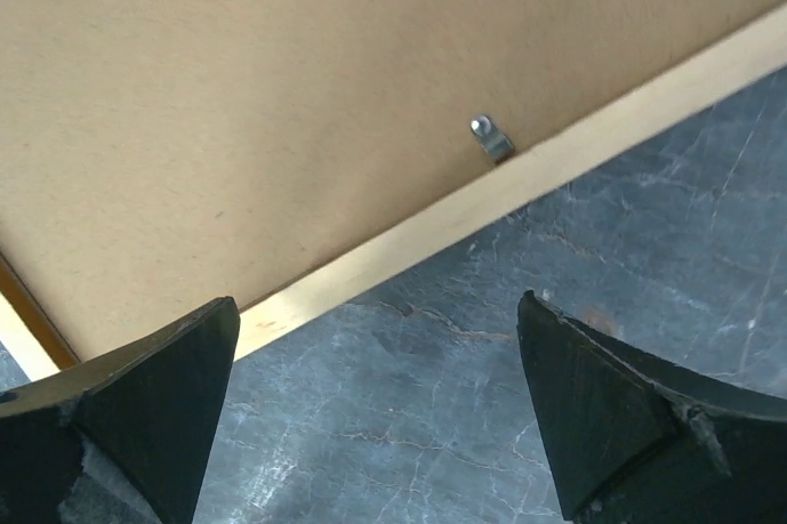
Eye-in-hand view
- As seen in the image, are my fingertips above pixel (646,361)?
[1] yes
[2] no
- 1
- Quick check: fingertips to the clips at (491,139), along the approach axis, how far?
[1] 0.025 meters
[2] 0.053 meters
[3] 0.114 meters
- 2
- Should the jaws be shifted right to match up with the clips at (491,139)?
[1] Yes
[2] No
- 1
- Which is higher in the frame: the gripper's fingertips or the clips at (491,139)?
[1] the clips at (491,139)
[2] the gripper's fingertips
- 1
